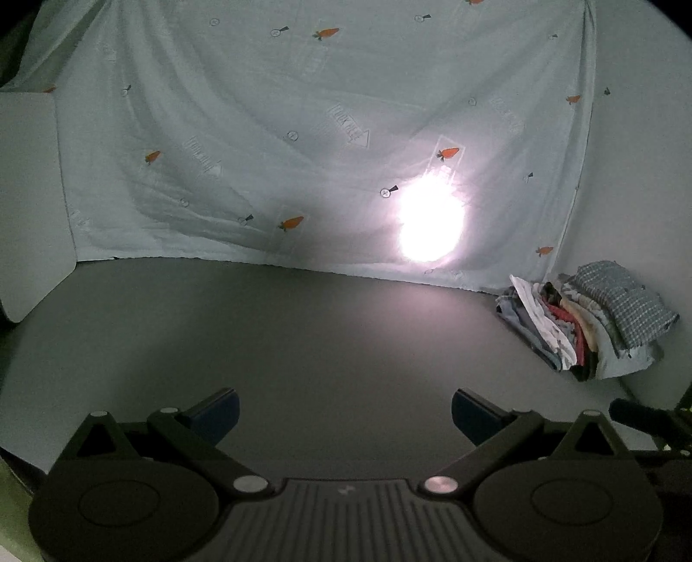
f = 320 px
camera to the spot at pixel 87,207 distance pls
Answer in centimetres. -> 68.0
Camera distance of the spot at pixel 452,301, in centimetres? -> 91.6
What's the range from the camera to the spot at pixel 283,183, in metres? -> 0.794
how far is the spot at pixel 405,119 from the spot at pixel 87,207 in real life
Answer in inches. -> 37.1
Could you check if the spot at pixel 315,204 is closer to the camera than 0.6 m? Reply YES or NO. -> NO
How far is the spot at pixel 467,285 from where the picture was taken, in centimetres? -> 100.0
